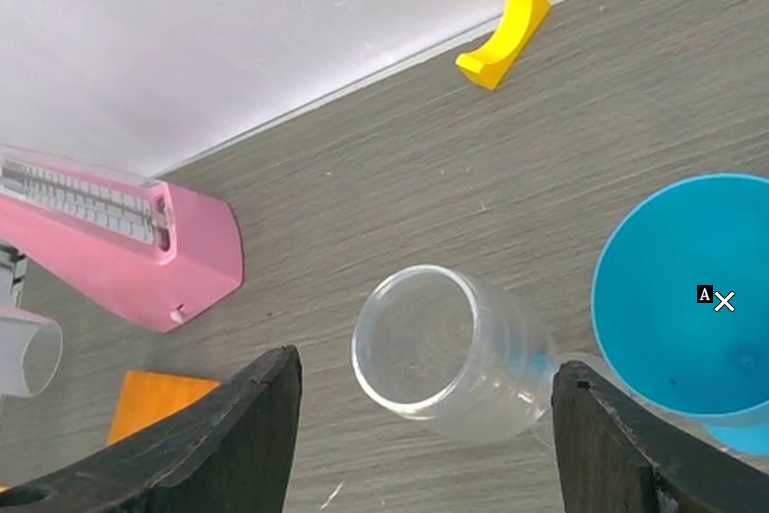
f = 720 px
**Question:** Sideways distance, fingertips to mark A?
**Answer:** right: 129 millimeters

